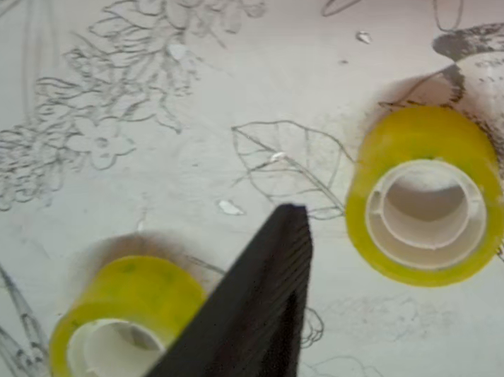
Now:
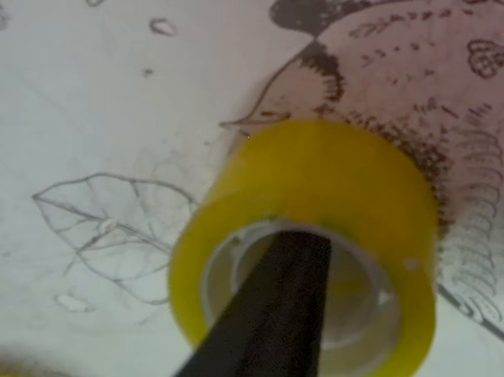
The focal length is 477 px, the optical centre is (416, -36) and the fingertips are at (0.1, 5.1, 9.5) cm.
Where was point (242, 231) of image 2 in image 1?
[405, 164]
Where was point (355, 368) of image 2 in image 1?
[442, 262]
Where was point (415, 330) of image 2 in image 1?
[489, 243]
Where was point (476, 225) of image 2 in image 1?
out of view
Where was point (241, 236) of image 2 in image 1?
[403, 167]
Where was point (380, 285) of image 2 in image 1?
[474, 212]
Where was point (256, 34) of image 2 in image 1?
[419, 53]
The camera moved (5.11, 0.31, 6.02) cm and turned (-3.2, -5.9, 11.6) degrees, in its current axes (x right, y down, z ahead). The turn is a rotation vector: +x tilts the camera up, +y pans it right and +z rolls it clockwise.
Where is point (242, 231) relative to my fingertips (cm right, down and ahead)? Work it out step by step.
In image 1: (405, 164)
Lens distortion: small
Corrected for the turn = (405, 164) rotated by (3.2, 5.9, -11.6) degrees = (491, 128)
Disparity in x = 491 − 242 = 249 px
Pixels from centre = 491 − 416 = 75 px
Depth = (focal length × move right − pixels from centre × move ahead) / disparity = (477 × 5.11 − 75 × 6.02) / 249 = (2437.47 − 451.5) / 249 = 1985.97 / 249 = 8.0 cm
Right of the camera ≈ -2.9 cm
Down from the camera ≈ 4.2 cm
From the fingertips = (right, down, depth) − fingertips = (-2.9, 4.2, 8.0) − (0.1, 5.1, 9.5) = (-3.0, -0.9, -1.5) cm
Would the fingertips close on that exact spot? maybe
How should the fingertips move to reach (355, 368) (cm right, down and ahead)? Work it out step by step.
In image 1: (442, 262)
Lens distortion: small
Corrected for the turn = (442, 262) rotated by (3.2, 5.9, -11.6) degrees = (546, 215)
Disparity in x = 546 − 355 = 191 px
Pixels from centre = 546 − 416 = 130 px
Depth = (focal length × move right − pixels from centre × move ahead) / disparity = (477 × 5.11 − 130 × 6.02) / 191 = (2437.47 − 782.6) / 191 = 1654.87 / 191 = 8.7 cm
Right of the camera ≈ -1.1 cm
Down from the camera ≈ 6.9 cm
From the fingertips = (right, down, depth) − fingertips = (-1.1, 6.9, 8.7) − (0.1, 5.1, 9.5) = (-1.2, 1.8, -0.8) cm
Would the fingertips close on that exact spot? maybe
